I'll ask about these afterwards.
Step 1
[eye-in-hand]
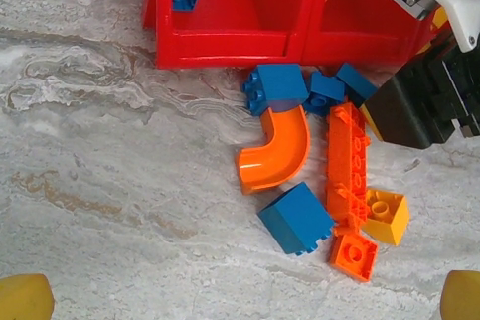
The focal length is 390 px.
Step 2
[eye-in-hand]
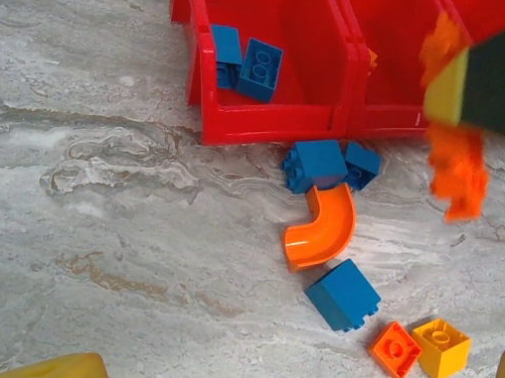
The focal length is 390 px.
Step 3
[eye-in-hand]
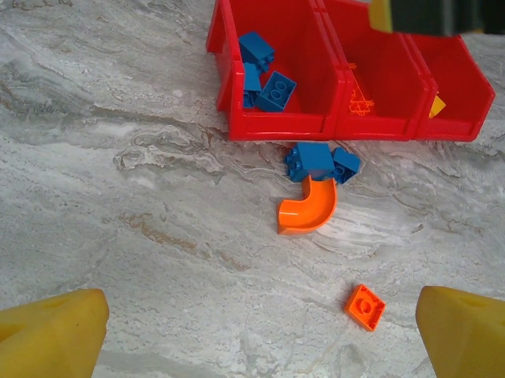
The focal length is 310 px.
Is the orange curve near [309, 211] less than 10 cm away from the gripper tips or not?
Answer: No.
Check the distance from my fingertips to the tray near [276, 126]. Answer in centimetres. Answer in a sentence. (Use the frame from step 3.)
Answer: The gap from the gripper tips to the tray near [276, 126] is around 24.7 cm.
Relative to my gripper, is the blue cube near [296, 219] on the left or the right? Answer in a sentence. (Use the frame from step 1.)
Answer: The blue cube near [296, 219] lies to the gripper's right.
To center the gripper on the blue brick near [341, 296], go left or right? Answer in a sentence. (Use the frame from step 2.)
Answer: Relative to the gripper, the blue brick near [341, 296] is on the right.
